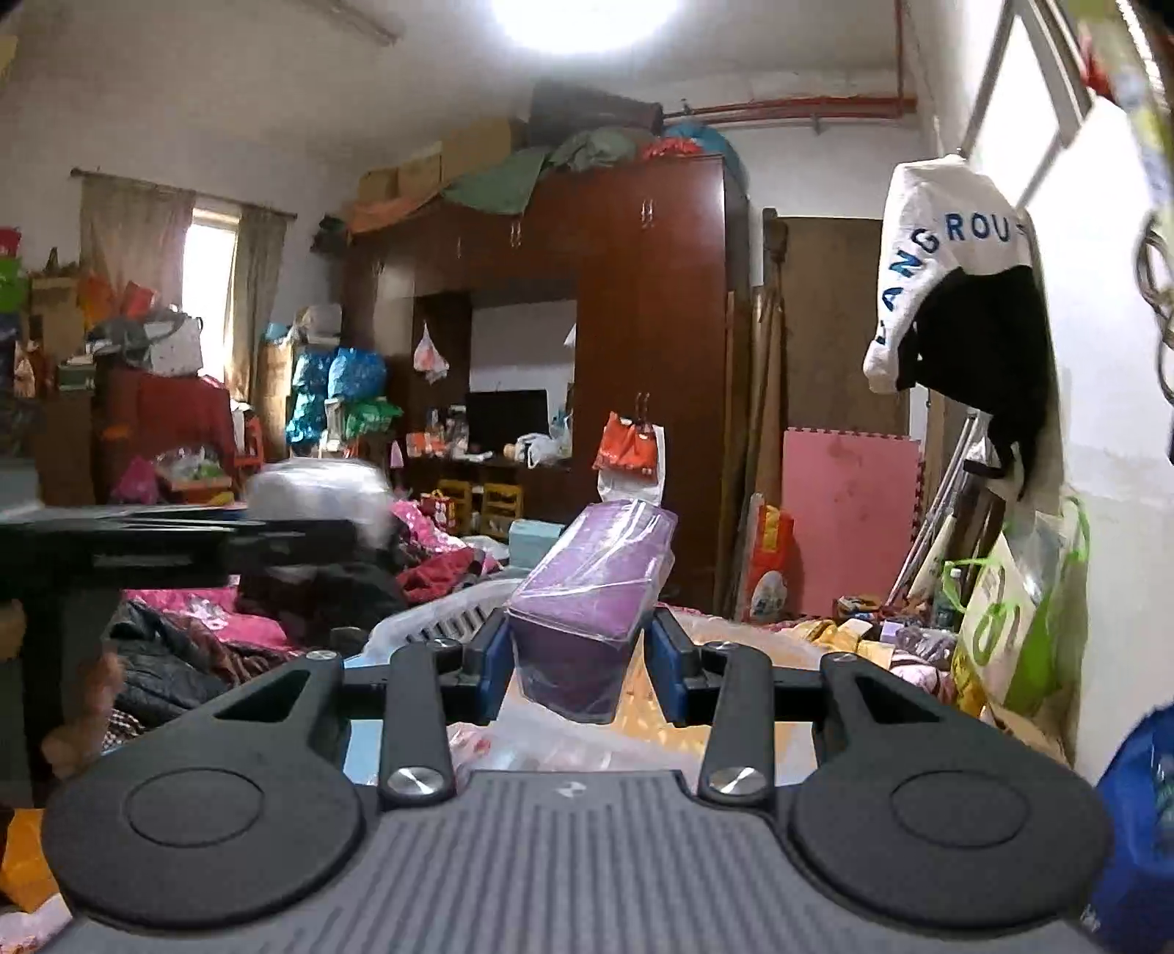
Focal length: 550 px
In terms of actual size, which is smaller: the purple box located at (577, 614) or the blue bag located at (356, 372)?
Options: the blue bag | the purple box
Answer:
the purple box
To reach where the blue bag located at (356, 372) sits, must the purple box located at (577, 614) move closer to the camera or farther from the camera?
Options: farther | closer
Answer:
farther
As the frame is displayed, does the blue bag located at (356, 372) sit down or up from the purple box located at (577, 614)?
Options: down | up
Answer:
up
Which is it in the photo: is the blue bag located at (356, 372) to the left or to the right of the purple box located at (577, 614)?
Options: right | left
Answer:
left
